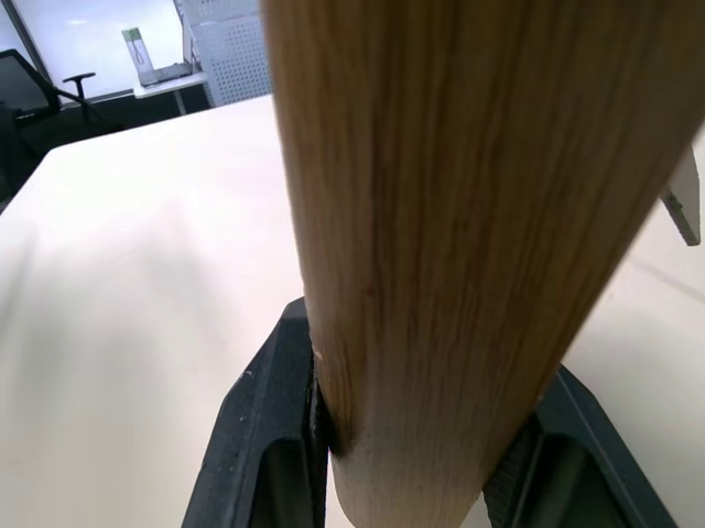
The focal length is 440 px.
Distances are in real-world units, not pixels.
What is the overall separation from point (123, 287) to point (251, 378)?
228 mm

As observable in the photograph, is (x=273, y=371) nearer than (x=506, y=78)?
No

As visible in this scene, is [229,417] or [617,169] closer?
[617,169]

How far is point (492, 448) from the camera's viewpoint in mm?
62

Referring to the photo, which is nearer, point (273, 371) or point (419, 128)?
point (419, 128)

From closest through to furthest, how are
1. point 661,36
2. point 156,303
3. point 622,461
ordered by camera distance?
point 661,36 < point 622,461 < point 156,303

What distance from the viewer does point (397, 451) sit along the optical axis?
64 mm

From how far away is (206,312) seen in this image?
0.729 ft

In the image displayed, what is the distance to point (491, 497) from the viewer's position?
2.73 inches

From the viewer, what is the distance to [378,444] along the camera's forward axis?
2.48 inches

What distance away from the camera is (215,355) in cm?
19.5

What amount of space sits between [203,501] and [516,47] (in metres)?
0.060

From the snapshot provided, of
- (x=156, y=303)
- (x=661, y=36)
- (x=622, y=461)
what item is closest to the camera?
(x=661, y=36)

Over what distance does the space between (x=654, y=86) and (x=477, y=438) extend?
0.047 metres

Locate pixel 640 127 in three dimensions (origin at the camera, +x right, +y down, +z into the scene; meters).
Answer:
(0.025, -0.012, 0.037)

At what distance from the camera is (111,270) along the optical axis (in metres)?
0.278

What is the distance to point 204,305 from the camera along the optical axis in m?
0.228

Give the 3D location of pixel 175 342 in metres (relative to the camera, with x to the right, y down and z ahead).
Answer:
(-0.083, 0.038, 0.208)

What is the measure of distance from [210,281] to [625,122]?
9.14 inches

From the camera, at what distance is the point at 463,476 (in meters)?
0.068

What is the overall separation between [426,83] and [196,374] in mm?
181

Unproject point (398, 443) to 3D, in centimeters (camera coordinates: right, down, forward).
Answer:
(0.7, 2.6, 6.2)

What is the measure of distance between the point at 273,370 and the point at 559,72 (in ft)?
0.169
